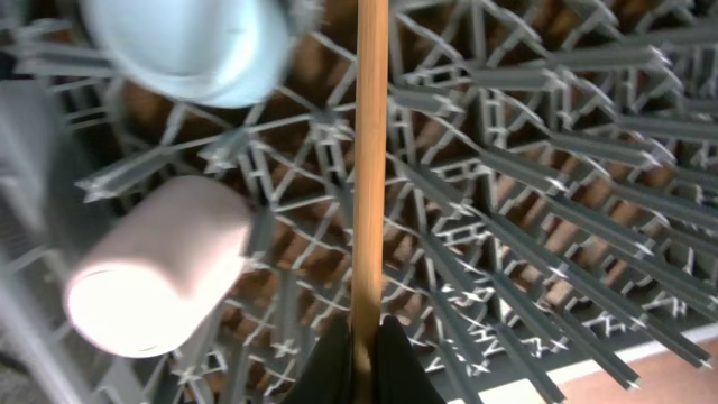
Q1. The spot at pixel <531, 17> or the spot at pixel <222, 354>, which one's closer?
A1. the spot at pixel <531, 17>

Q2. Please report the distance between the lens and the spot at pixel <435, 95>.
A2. Roughly 17.4 cm from the viewpoint.

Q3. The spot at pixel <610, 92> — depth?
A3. Somewhere near 26.1 cm.

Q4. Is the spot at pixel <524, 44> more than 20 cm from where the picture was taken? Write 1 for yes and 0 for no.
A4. 1

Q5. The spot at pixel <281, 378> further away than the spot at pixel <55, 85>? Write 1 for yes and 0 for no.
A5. 1

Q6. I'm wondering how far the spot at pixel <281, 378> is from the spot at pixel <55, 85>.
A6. Roughly 25.7 cm.

